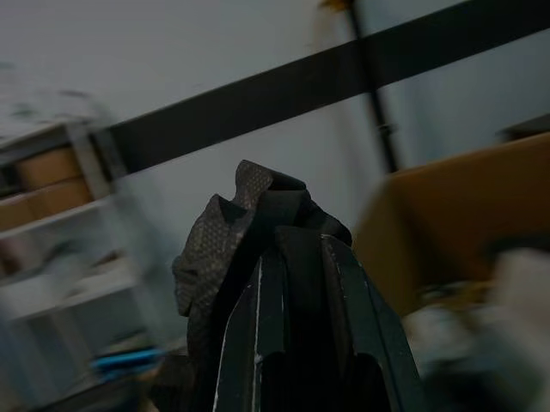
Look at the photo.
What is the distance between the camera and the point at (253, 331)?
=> about 6.7 cm
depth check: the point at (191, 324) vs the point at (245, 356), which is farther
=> the point at (191, 324)
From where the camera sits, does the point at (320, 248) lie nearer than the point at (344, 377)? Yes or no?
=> no
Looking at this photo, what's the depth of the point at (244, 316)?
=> about 7.4 cm
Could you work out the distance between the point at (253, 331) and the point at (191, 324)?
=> about 4.2 cm
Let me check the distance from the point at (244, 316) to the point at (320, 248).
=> about 3.1 cm
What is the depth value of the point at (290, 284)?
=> about 8.3 cm
